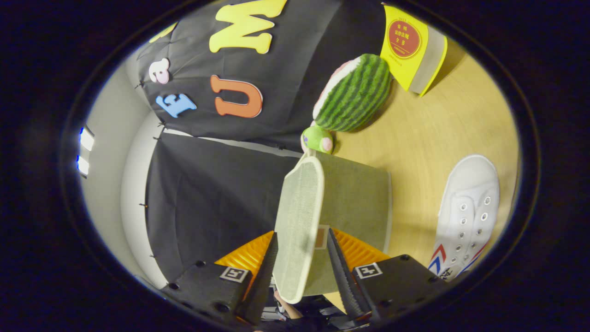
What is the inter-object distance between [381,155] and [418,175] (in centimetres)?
12.7

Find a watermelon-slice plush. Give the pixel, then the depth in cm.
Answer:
[355, 92], 26.0 cm

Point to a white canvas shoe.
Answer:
(468, 212)

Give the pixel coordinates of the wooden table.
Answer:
(428, 133)

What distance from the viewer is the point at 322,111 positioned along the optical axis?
0.35 meters

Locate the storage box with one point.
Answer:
(357, 198)

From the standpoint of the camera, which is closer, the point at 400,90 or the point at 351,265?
the point at 351,265

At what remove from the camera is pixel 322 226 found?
0.550 feet

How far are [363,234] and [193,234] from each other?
105.3 cm

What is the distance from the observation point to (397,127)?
264mm

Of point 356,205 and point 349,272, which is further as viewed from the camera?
point 356,205

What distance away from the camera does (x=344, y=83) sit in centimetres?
25.7

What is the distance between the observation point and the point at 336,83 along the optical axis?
26.9 cm

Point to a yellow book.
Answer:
(412,46)

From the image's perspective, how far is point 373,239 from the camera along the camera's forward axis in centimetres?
19.0

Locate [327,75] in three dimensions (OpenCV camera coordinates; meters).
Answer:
(0.111, -0.423, 0.478)

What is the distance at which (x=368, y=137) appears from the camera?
1.220 ft

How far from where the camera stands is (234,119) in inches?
32.48

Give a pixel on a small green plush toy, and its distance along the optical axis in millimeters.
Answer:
(318, 139), 510 millimeters

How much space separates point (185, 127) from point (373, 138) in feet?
4.31

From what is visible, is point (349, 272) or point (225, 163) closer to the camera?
point (349, 272)

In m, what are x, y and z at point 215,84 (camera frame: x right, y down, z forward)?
(-0.420, -0.479, 0.539)

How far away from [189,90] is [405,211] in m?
1.06
